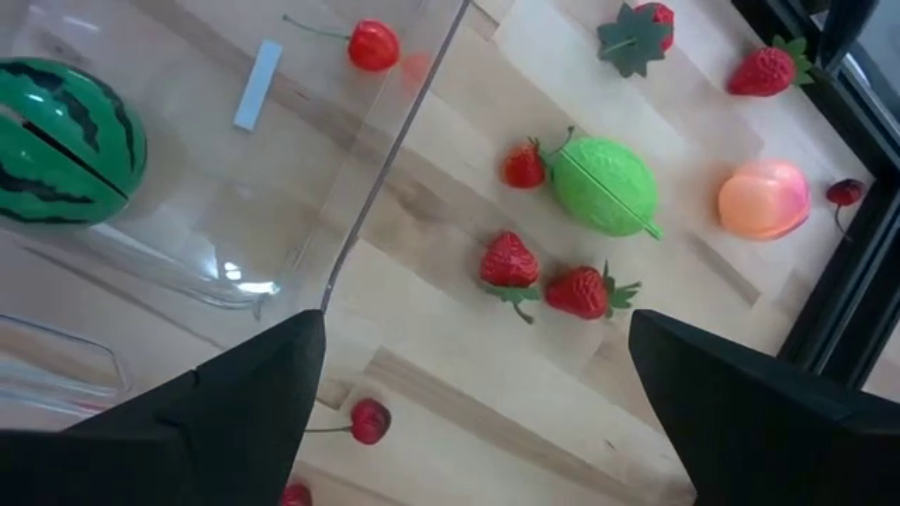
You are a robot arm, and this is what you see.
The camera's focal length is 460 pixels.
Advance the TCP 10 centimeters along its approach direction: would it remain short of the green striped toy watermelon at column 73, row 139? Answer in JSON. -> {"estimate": false}
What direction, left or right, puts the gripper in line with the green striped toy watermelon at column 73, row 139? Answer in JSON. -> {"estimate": "left"}
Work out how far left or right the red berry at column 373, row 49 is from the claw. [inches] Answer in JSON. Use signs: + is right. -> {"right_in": -1.9}
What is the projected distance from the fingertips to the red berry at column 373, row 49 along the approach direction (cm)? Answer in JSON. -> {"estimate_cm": 14.6}
